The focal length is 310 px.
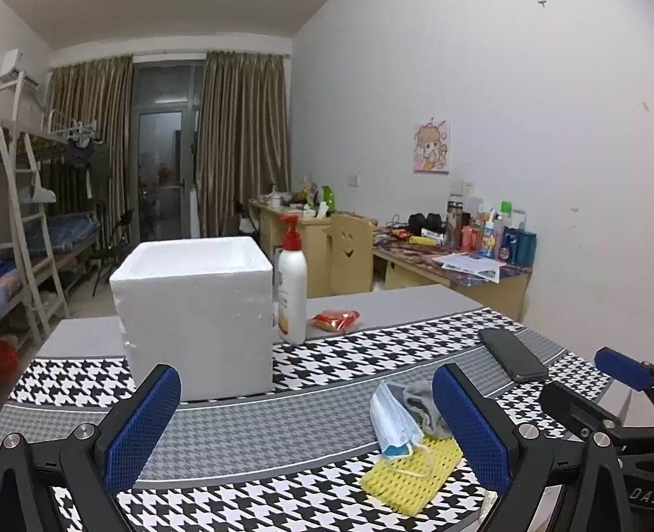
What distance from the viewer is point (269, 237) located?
2860 millimetres

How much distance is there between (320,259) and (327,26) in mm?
2556

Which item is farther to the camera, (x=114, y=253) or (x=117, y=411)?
(x=114, y=253)

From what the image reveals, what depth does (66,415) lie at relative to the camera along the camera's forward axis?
23.0 cm

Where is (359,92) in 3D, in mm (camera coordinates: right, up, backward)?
(285, 1417, -2206)

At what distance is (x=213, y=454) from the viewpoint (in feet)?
0.790

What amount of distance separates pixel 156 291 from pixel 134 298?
0.026 m

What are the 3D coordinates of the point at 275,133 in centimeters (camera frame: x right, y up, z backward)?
(-64.8, 172.9, -366.5)

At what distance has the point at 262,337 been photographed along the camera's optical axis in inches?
12.72

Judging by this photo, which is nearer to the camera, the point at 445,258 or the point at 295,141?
the point at 445,258

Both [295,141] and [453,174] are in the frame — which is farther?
[295,141]

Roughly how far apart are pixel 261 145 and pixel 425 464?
12.892 feet

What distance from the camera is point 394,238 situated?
4.567 feet

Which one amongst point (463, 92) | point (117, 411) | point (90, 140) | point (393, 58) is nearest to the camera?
point (117, 411)

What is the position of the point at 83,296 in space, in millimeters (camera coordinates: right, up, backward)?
(-2274, -268, -2187)

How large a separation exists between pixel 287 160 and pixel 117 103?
2.378 meters

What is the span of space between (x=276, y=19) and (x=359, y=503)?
4.246m

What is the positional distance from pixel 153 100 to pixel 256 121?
1.422 meters

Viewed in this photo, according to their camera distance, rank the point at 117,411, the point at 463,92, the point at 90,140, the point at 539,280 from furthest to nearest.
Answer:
the point at 90,140 → the point at 463,92 → the point at 539,280 → the point at 117,411

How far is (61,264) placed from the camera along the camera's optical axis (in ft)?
6.103

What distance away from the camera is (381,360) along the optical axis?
43.5 centimetres

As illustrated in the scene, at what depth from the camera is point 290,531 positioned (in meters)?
0.171

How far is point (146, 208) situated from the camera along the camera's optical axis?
3.358m
